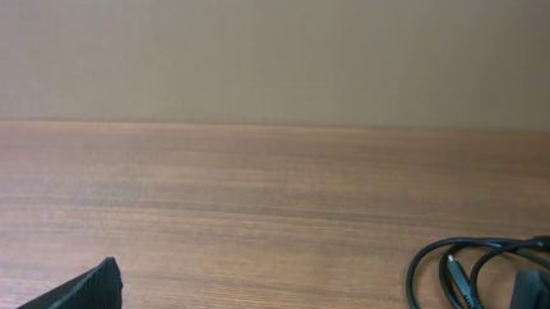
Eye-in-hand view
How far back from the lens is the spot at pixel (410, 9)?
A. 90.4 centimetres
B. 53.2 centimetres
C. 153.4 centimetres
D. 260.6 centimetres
B
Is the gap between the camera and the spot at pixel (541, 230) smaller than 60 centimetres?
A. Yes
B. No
A
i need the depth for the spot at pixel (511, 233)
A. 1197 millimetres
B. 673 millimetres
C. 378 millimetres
C
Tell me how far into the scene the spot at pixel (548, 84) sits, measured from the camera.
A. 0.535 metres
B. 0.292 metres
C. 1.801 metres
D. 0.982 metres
A
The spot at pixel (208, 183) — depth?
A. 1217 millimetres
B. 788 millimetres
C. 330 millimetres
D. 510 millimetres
D
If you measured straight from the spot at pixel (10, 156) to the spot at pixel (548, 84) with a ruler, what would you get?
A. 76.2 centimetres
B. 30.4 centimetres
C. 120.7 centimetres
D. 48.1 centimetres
A
